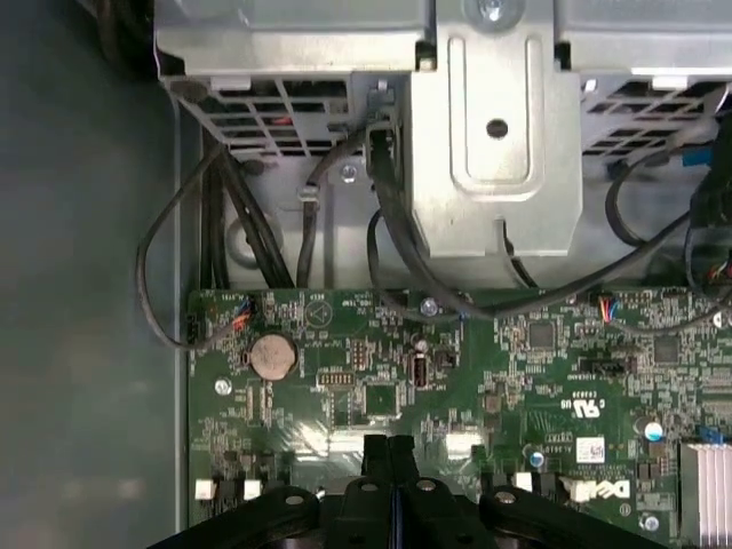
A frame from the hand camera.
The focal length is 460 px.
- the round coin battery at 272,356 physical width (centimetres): 2.0
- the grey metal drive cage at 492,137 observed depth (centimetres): 12.7
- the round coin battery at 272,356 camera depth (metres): 0.201
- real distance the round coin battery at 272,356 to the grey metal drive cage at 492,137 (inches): 5.1
